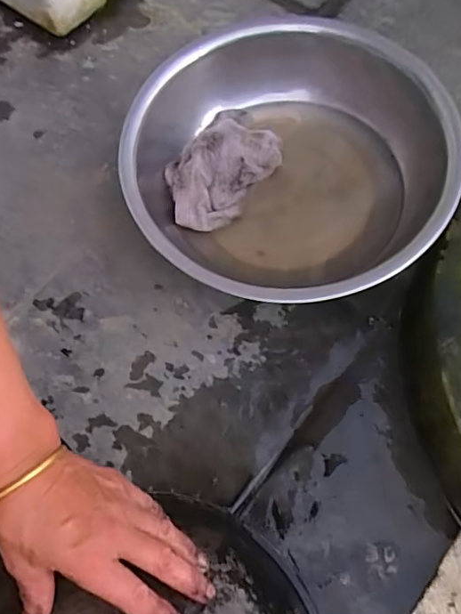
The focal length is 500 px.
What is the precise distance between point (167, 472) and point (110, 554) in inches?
5.68

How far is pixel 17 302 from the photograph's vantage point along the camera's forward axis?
53.0 centimetres

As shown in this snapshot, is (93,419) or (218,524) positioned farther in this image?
(93,419)

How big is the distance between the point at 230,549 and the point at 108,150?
45.0 cm

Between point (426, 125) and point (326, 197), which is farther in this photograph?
point (326, 197)

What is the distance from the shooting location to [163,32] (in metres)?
0.671

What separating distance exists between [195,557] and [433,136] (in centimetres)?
42.2

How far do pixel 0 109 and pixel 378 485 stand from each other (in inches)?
24.36

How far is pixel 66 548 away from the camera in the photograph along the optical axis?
302 mm

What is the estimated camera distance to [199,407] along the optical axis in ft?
1.575

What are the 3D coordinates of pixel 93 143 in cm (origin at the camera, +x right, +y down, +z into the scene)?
(-16.7, -19.8, 60.5)

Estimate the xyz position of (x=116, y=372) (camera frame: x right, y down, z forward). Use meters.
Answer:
(-0.114, 0.065, 0.496)

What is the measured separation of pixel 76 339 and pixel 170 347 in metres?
0.099

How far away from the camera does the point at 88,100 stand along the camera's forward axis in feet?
2.063

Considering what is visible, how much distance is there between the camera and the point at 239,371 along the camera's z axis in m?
0.492

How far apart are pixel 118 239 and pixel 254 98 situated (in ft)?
0.738

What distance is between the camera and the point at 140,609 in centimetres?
31.6

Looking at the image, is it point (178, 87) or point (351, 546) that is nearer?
point (351, 546)

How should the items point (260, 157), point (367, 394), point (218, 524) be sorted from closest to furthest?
point (218, 524), point (367, 394), point (260, 157)

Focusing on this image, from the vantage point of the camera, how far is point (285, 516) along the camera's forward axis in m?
0.440

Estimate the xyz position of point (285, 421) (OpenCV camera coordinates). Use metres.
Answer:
(0.051, 0.108, 0.469)

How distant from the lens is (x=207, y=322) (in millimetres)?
512

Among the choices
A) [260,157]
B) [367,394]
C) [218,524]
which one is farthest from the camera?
[260,157]
